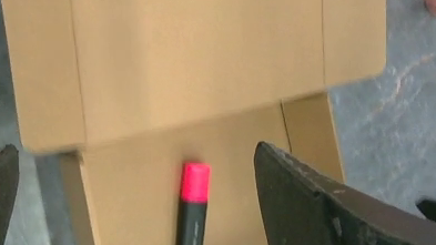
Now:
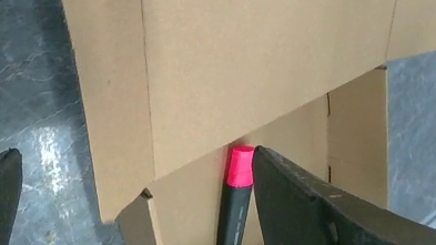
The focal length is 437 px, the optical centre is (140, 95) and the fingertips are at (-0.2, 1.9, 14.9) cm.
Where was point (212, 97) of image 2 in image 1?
[140, 77]
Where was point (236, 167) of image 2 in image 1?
[191, 182]
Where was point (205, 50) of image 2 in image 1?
[131, 36]
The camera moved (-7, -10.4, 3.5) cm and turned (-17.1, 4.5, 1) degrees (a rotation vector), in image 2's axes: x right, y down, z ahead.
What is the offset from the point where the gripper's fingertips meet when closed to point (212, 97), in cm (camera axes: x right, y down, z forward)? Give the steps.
Match in image 1: (140, 77)
Lens distortion: small
With the camera's turn undone = (140, 77) rotated by (17.1, -4.5, -1) degrees = (103, -59)
Shift in y = -59 - 97 = -156 px
Pixels from centre = -59 - 95 = -154 px
Depth = (focal length × move down - pixels from centre × move ahead) / shift = (437 × (-10.4) - (-154) × 3.5) / (-156) = (-4544.8 - (-539)) / (-156) = -4005.8 / (-156) = 25.7 cm
Right of the camera = (x - centre x) × depth / focal length = (212 - 140) × 25.7 / 437 = 4.2 cm
Down from the camera = (y - centre y) × depth / focal length = (97 - 95) × 25.7 / 437 = 0.1 cm
From the fingertips = (right, down, depth) - fingertips = (4.2, 0.1, 25.7) - (-0.2, 1.9, 14.9) = (4.4, -1.8, 10.8) cm
Is that point where the fingertips would close? no
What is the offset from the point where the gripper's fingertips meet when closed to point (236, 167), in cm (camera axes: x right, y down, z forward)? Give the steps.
Match in image 1: (191, 182)
Lens distortion: small
With the camera's turn undone = (191, 182) rotated by (17.1, -4.5, -1) degrees = (156, 50)
Shift in y = 50 - 167 = -117 px
Pixels from centre = 50 - 95 = -45 px
Depth = (focal length × move down - pixels from centre × move ahead) / shift = (437 × (-10.4) - (-45) × 3.5) / (-117) = (-4544.8 - (-157.5)) / (-117) = -4387.3 / (-117) = 37.5 cm
Right of the camera = (x - centre x) × depth / focal length = (236 - 140) × 37.5 / 437 = 8.2 cm
Down from the camera = (y - centre y) × depth / focal length = (167 - 95) × 37.5 / 437 = 6.2 cm
From the fingertips = (right, down, depth) - fingertips = (8.2, 6.2, 37.5) - (-0.2, 1.9, 14.9) = (8.4, 4.3, 22.6) cm
Is that point where the fingertips would close? no
